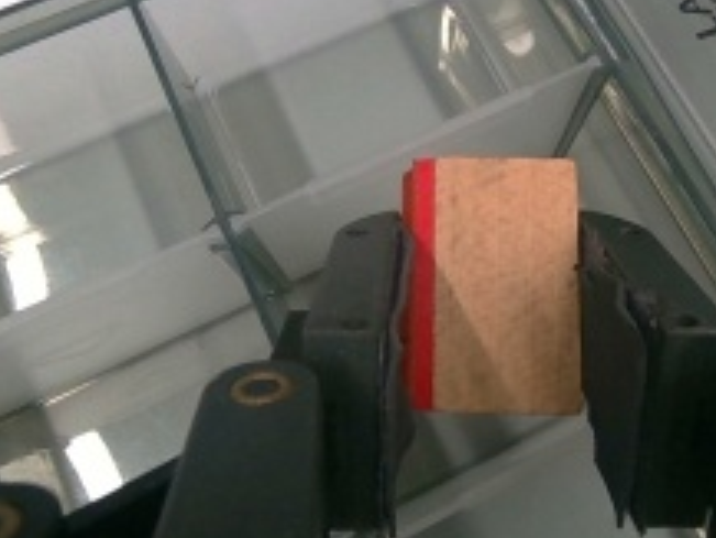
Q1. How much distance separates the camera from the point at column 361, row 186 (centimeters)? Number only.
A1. 10.9

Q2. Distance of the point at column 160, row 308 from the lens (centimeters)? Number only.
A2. 12.3

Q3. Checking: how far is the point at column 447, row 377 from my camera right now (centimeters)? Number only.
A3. 8.3

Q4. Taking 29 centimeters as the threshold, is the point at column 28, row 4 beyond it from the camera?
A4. No

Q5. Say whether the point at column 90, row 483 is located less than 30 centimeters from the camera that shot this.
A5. Yes

